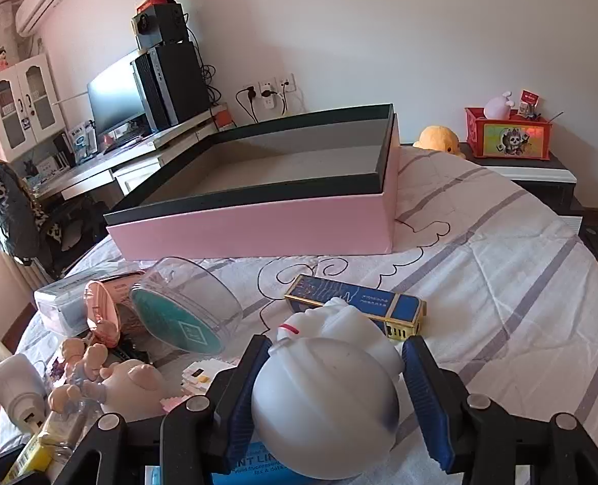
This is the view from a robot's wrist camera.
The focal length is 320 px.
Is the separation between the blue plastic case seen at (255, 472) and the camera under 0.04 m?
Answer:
No
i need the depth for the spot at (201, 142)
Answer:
44.0 cm
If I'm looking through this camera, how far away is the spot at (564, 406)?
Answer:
8.5 cm
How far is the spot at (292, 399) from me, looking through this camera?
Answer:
7.8 cm
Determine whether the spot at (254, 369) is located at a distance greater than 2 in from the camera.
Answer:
Yes
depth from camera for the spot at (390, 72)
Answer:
113.2 cm
